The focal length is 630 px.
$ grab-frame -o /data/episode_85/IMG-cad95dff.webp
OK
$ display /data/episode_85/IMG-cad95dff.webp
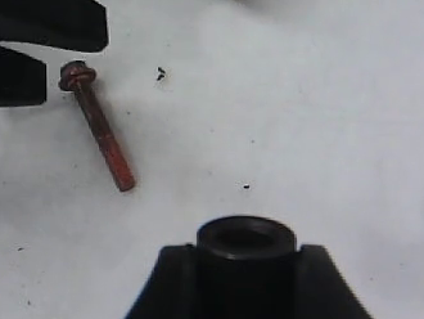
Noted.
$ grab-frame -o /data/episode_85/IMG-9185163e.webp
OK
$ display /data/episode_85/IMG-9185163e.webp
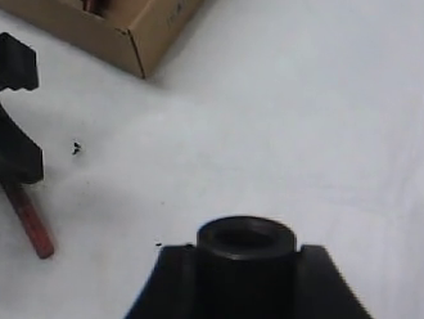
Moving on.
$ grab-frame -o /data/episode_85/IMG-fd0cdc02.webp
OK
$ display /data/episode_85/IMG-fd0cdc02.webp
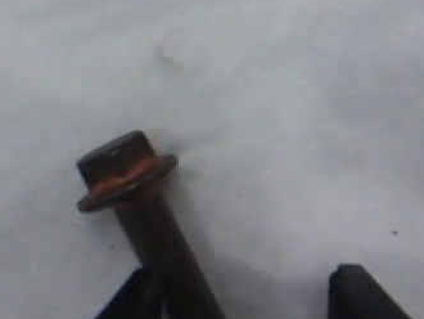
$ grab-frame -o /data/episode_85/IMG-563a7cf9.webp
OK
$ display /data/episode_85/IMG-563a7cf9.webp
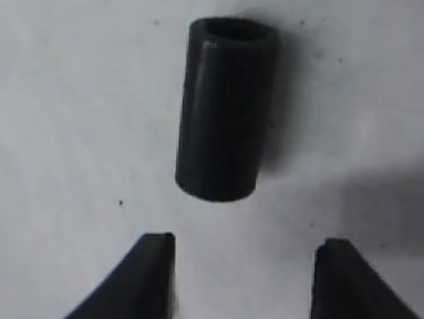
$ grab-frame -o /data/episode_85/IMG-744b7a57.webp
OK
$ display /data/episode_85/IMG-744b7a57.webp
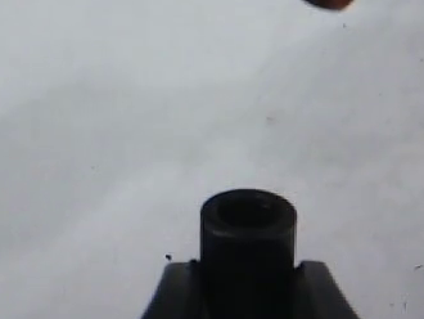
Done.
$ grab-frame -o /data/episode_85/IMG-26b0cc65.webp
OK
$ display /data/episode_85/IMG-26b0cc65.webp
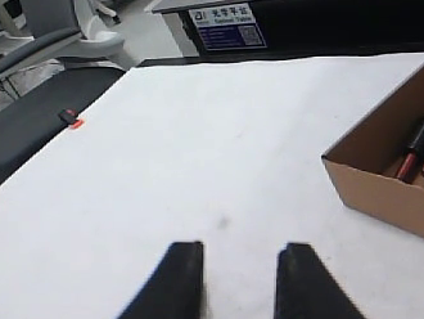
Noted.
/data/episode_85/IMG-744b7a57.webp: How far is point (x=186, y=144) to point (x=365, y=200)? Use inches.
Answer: around 4.5 inches
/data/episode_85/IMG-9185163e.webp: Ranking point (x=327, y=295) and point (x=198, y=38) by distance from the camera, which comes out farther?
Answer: point (x=198, y=38)
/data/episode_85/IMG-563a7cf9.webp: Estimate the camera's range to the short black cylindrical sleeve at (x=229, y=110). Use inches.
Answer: around 4.8 inches
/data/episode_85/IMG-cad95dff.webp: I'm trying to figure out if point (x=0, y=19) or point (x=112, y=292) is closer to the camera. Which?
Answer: point (x=0, y=19)
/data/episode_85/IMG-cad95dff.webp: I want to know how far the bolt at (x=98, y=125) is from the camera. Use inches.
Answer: around 13.2 inches
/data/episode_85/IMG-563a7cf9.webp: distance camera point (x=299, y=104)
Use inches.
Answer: around 5.1 inches
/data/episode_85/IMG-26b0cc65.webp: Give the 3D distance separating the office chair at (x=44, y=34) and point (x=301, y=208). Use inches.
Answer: around 58.4 inches
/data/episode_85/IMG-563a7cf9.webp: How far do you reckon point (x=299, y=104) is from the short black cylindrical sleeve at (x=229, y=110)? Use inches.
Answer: around 0.7 inches
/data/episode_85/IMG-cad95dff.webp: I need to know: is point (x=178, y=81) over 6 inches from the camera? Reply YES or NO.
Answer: YES
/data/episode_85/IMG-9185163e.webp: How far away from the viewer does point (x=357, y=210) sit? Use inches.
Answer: around 14.3 inches
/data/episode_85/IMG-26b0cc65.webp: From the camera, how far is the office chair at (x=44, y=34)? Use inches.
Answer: around 72.2 inches
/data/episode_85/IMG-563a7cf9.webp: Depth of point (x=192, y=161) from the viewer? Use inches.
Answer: around 5.1 inches
